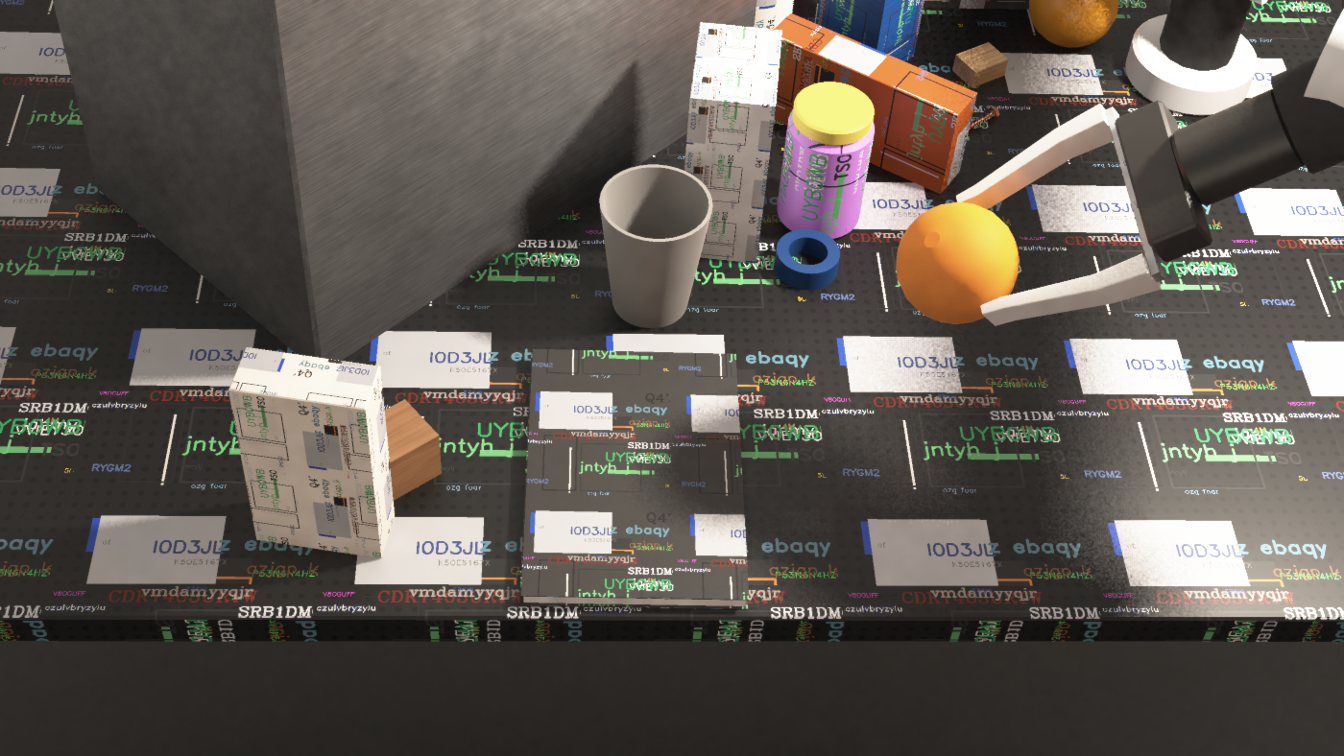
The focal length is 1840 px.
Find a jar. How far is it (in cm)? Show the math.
Location: (826, 159)
Edges: (813, 230), (839, 82)
Span in the image = √((839 − 813)² + (230 − 82)²) = 150 px
Actual span ≈ 12.2 cm
Depth = focal length × actual span / span in the image = 1840 × 12.2 / 150 = 149.7 cm
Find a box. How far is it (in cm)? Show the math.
Location: (314, 451)
Edges: (242, 459), (387, 445)
Span in the image = √((387 − 242)² + (459 − 445)²) = 146 px
Actual span ≈ 9.7 cm
Depth = focal length × actual span / span in the image = 1840 × 9.7 / 146 = 122.2 cm
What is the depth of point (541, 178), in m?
1.481
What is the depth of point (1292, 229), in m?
1.571
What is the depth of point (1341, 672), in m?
2.171
